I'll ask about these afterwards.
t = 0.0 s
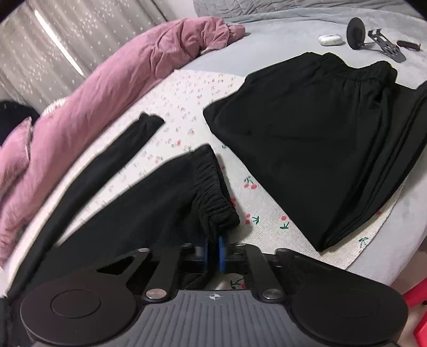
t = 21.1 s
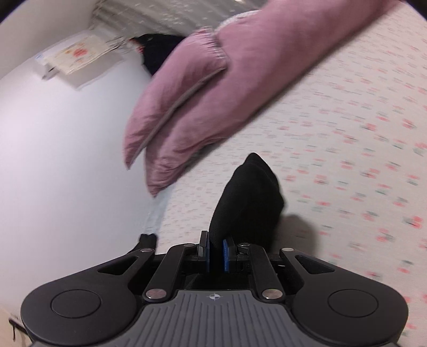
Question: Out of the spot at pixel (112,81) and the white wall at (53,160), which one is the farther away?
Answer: spot at pixel (112,81)

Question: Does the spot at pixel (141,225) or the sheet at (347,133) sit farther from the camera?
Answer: spot at pixel (141,225)

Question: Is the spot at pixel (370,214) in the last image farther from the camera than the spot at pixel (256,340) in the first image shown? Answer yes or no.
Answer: Yes

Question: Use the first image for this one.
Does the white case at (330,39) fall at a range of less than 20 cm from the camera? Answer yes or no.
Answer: No

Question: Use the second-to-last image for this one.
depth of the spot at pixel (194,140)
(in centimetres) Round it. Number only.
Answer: 27

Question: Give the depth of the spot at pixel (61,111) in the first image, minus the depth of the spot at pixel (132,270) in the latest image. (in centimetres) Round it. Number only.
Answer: 47

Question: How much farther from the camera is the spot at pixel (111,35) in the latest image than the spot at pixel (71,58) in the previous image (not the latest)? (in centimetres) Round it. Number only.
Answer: 30

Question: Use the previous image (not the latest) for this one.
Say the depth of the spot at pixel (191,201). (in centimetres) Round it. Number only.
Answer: 16

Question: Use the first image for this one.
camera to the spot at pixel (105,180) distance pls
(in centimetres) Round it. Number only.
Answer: 33

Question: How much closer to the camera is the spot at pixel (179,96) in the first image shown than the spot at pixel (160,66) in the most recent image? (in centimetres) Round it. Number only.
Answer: 138

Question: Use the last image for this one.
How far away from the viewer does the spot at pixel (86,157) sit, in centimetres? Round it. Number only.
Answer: 129

